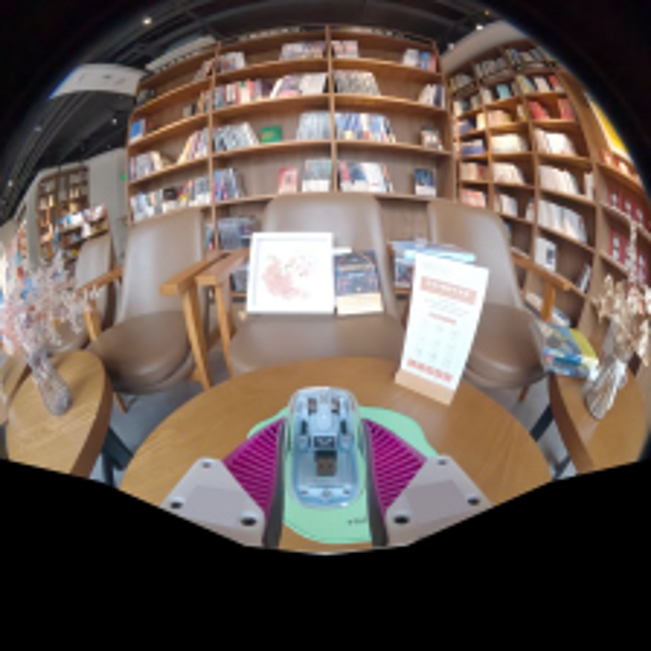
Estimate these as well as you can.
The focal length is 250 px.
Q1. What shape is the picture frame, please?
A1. Rectangular.

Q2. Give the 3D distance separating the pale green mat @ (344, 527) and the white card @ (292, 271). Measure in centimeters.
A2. 78.0 cm

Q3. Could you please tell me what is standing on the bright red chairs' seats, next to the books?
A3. The chairs are brown; a white-framed picture.

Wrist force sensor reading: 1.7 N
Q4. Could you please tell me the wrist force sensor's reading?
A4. 1.7 N

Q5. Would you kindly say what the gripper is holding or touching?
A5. A translucent computer mouse.

